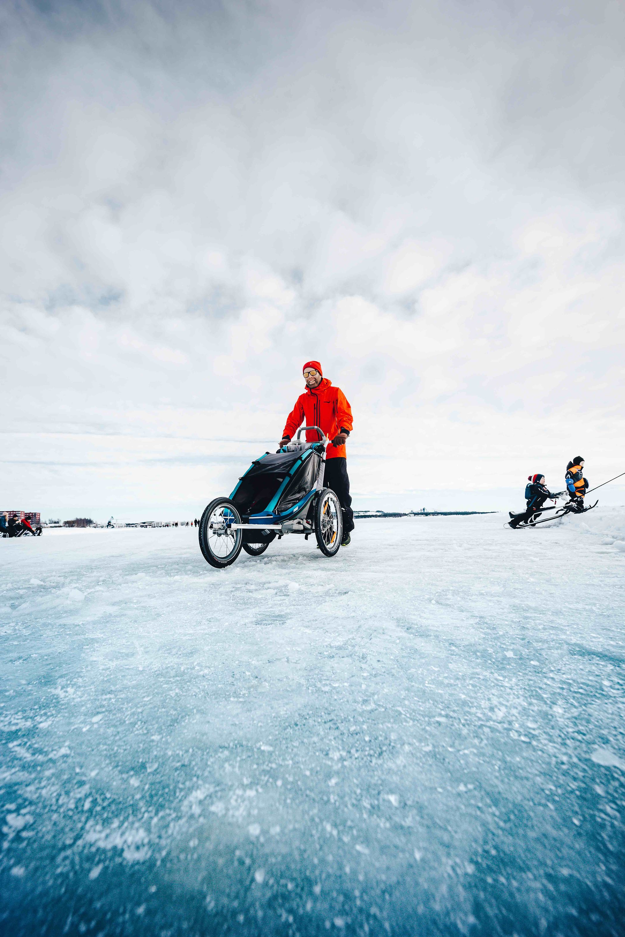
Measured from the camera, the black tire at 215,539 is 3.23m away.
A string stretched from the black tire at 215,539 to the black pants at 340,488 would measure 1.50m.
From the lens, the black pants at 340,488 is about 4.34m away.
